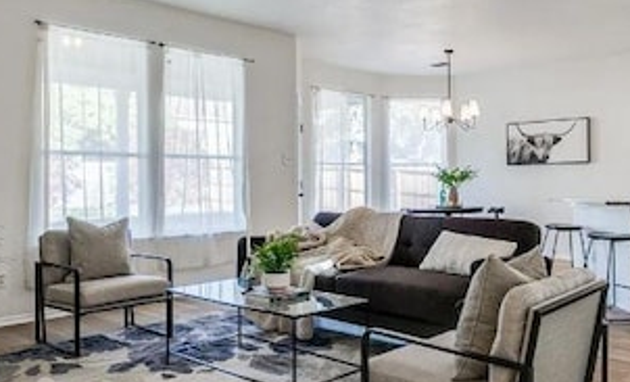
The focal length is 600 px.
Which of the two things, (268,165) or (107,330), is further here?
(268,165)

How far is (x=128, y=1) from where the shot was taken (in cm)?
575

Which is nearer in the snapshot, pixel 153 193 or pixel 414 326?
pixel 414 326

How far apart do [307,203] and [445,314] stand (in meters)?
4.68

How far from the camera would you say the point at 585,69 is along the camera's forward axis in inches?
316

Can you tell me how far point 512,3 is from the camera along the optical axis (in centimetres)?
563

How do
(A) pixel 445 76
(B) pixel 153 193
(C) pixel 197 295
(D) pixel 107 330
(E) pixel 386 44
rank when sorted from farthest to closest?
(A) pixel 445 76, (E) pixel 386 44, (B) pixel 153 193, (D) pixel 107 330, (C) pixel 197 295

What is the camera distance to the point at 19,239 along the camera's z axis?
202 inches

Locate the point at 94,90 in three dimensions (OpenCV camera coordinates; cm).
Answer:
(-193, -89, 555)

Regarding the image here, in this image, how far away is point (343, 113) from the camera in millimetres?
8892

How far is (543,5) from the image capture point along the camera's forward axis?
5668mm

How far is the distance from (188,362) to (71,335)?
1.31 meters

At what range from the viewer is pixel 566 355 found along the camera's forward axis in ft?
7.05

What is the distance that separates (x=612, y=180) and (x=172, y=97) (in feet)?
18.9

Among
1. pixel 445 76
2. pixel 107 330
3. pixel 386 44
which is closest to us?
pixel 107 330

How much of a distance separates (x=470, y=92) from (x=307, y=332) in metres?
6.12

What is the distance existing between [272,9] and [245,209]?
2.11 meters

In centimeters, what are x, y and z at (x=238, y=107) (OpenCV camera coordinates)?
(-79, -89, 654)

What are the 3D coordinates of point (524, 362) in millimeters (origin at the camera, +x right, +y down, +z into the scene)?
(682, 553, 1874)

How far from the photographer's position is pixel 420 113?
9552mm

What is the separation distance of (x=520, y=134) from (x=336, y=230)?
469 centimetres

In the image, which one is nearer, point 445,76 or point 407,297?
point 407,297

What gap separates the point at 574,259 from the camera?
749 centimetres
